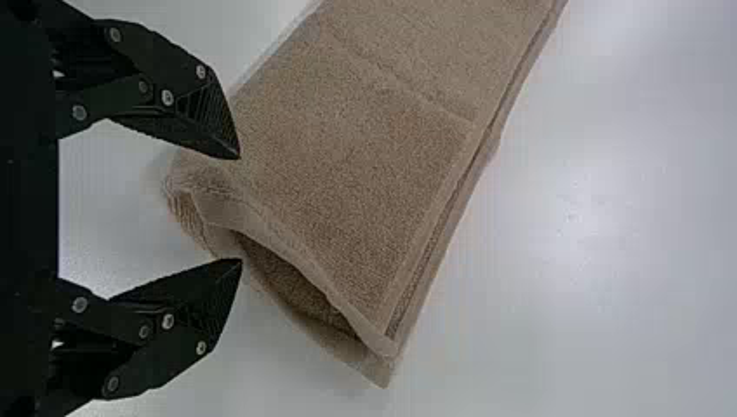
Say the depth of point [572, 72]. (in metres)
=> Approximately 0.421 m.
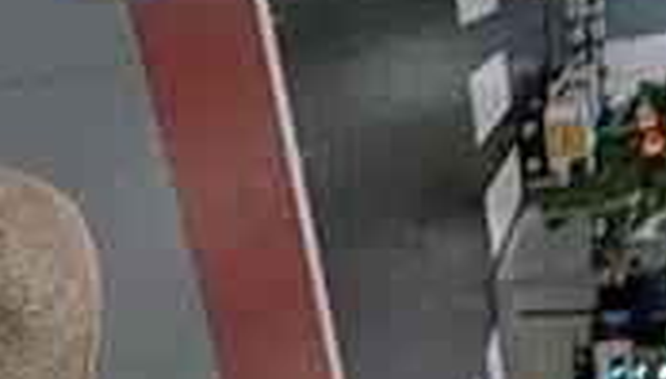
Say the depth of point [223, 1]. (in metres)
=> Approximately 2.749 m.
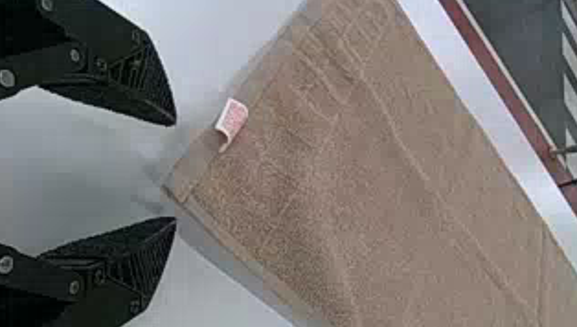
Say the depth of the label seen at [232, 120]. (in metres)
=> Approximately 0.249 m.
